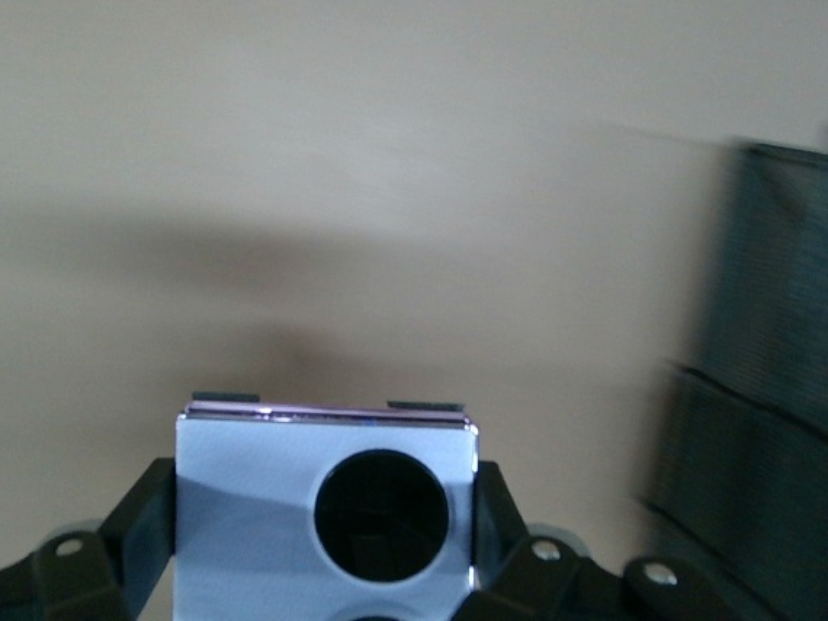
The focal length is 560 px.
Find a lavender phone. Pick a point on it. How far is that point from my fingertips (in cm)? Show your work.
Where the fingertips would meet: at (329, 479), depth ≈ 16.4 cm
Lavender phone: at (327, 528), depth ≈ 13.2 cm
Ahead = object depth - fingertip depth = 13.2 - 16.4 = -3.2 cm
Right of the fingertips ≈ 0.1 cm
Down from the fingertips ≈ 0.0 cm
Distance = √(ahead² + right² + down²) = √((-3.2)² + 0.1² + 0.0²) = 3.2 cm
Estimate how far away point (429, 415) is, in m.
0.137
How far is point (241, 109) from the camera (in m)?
0.291
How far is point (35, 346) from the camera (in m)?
0.295
